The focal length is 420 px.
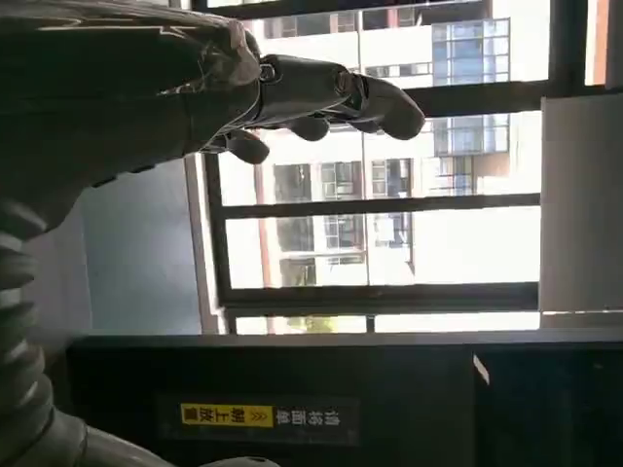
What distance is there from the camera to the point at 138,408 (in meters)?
0.399

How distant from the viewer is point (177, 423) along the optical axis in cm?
39.1

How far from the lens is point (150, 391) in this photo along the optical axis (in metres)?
0.397

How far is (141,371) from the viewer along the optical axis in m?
0.400

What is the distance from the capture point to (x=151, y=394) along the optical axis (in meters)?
0.397

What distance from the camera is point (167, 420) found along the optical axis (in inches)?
15.45
